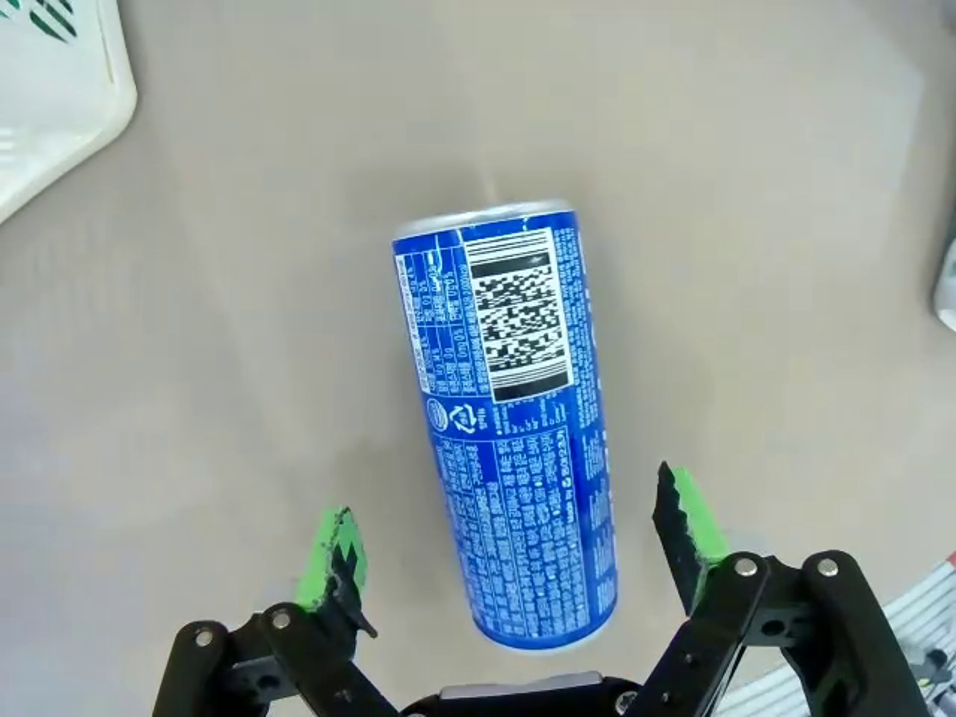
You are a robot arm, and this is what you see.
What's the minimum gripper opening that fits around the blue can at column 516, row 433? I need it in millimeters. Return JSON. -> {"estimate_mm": 49}
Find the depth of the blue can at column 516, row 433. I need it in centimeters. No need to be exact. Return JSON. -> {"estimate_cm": 13}
